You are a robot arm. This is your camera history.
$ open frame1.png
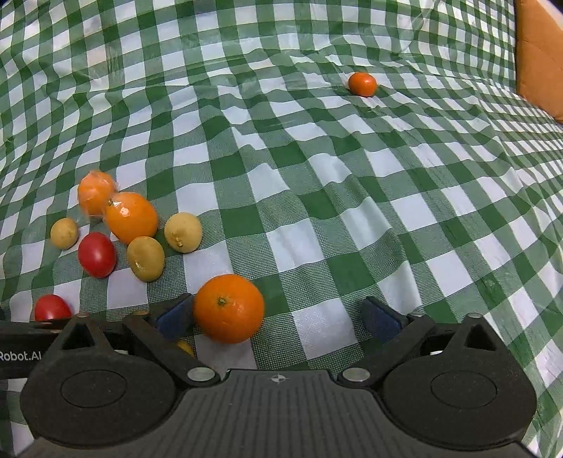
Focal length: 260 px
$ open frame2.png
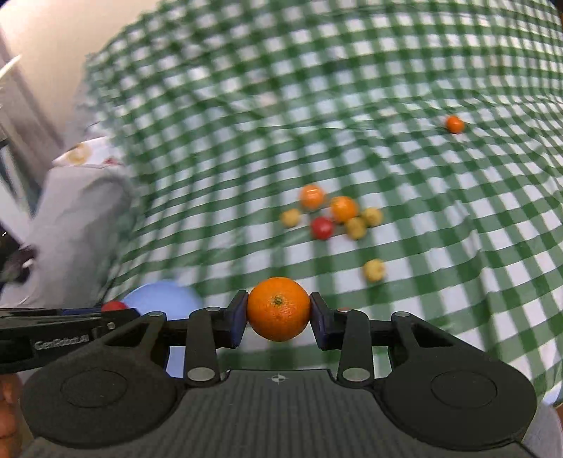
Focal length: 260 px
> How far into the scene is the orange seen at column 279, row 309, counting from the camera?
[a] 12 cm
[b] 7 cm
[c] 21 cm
[a] 12 cm
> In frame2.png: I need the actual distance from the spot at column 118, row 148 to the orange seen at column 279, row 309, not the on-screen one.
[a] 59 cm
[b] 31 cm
[a] 59 cm
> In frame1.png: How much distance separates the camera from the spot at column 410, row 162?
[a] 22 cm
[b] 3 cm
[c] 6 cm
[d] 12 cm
[a] 22 cm
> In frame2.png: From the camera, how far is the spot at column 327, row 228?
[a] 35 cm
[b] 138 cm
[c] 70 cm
[a] 35 cm
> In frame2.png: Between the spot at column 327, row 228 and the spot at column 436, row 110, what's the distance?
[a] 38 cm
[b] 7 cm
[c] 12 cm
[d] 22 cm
[a] 38 cm
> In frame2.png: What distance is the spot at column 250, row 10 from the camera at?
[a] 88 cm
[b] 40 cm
[b] 40 cm
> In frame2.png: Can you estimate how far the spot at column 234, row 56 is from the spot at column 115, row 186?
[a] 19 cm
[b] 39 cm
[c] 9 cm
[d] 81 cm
[b] 39 cm
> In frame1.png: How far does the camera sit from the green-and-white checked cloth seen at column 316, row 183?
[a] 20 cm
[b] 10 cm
[a] 20 cm
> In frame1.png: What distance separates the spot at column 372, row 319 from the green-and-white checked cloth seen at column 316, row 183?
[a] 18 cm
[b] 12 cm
[b] 12 cm
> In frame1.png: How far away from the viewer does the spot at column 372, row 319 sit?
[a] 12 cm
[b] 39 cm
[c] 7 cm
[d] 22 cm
[a] 12 cm
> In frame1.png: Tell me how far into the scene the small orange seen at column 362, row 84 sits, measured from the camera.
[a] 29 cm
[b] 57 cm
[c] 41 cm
[a] 29 cm
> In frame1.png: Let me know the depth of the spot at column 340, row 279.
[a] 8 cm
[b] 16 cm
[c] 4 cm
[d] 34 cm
[b] 16 cm
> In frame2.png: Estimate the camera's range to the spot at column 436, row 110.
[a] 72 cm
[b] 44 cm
[b] 44 cm
